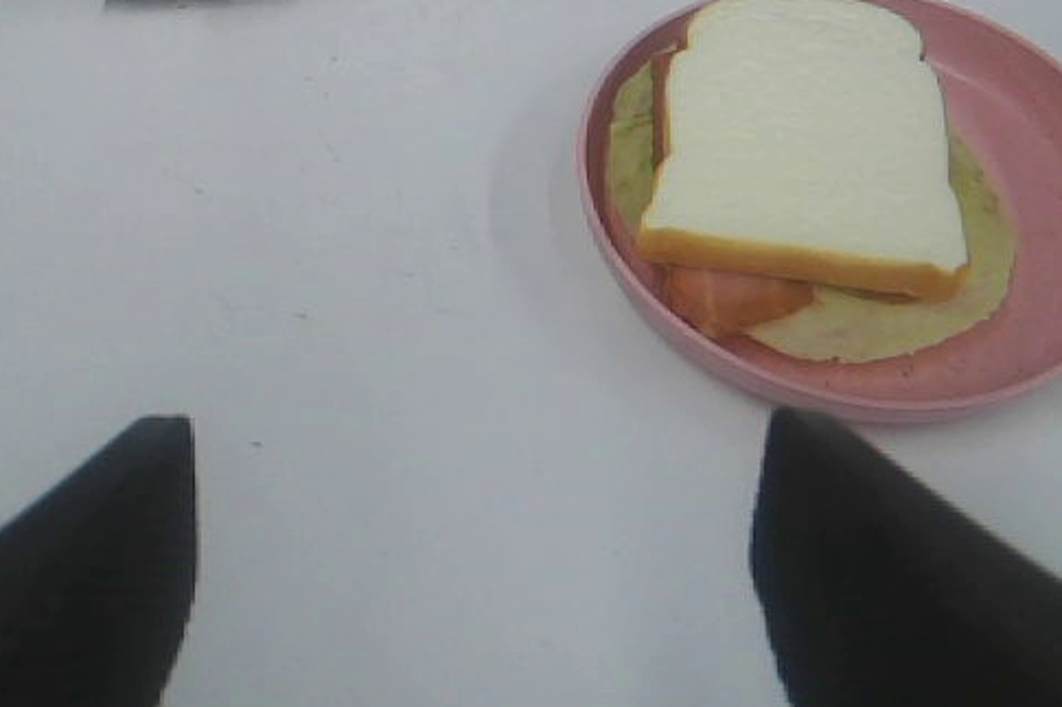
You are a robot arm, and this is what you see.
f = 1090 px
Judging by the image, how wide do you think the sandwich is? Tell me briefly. About 0.122 m across.
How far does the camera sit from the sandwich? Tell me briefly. Roughly 0.381 m from the viewpoint.
